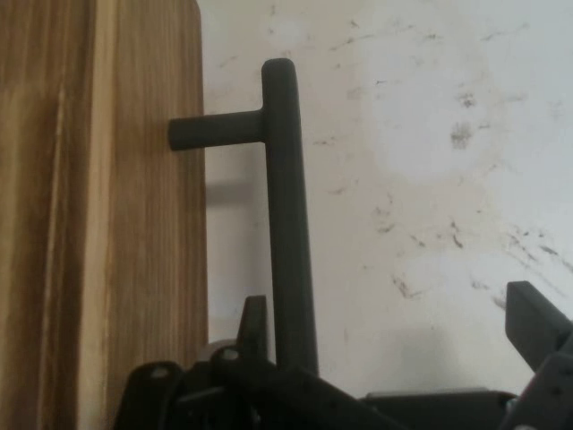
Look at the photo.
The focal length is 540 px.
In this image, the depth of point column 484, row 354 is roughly 250 mm.
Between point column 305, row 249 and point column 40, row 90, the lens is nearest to point column 40, row 90.
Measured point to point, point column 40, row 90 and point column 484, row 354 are 211 mm apart.
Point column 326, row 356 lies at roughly 260 mm from the camera.
